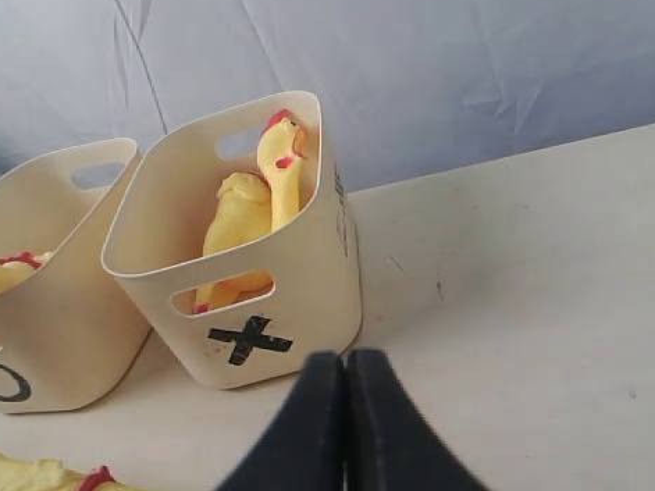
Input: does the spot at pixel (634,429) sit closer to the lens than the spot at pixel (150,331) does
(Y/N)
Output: Y.
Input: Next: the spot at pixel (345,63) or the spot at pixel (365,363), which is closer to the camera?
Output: spot at pixel (365,363)
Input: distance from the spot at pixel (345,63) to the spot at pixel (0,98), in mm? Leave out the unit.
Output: 480
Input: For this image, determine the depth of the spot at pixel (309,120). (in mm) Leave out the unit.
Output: 646
